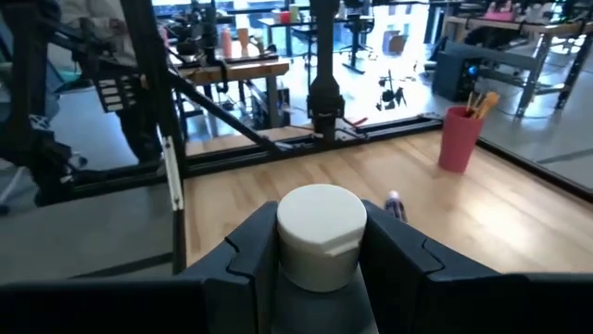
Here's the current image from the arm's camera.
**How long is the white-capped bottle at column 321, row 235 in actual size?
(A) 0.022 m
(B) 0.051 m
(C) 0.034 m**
(C)

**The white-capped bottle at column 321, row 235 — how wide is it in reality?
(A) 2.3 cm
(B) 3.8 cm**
(A)

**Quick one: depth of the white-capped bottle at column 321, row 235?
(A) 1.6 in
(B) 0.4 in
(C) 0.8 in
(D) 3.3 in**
(D)

